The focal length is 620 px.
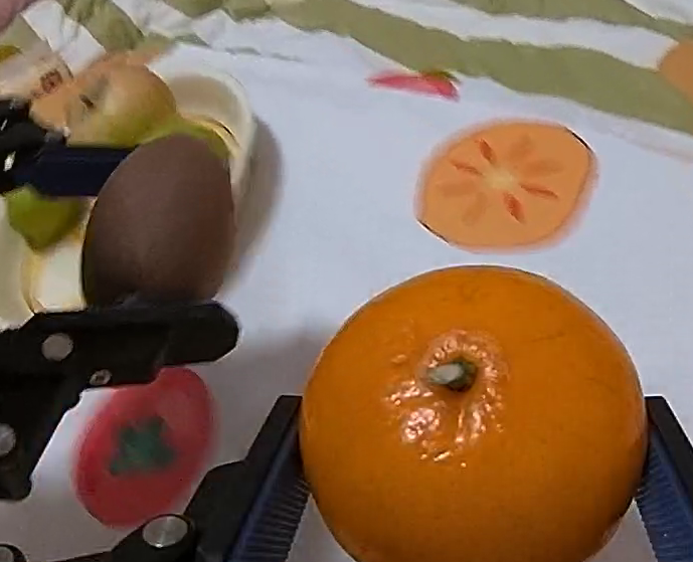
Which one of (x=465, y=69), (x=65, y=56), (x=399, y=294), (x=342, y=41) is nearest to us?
(x=399, y=294)

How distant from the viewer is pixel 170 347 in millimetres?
154

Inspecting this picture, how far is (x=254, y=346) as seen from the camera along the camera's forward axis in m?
0.269

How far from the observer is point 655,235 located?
230 mm

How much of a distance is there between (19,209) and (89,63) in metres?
0.719

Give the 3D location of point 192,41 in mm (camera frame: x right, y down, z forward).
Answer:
(-251, -363, 889)

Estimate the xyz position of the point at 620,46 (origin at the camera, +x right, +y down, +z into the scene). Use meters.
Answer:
(0.270, -0.238, 0.545)

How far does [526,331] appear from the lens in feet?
0.290

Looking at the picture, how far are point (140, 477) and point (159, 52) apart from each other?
32.11 inches

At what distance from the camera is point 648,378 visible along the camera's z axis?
7.85 inches

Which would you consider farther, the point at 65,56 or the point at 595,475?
the point at 65,56

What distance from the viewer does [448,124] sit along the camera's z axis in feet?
1.017

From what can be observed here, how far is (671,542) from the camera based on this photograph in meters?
0.078

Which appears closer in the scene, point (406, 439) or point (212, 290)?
point (406, 439)

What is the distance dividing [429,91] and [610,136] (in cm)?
11.4

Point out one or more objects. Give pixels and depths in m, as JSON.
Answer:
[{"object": "cream bowl", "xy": [238, 112], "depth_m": 0.325}]

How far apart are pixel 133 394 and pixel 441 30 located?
58.5 centimetres

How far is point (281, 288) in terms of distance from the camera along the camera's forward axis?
0.283 meters
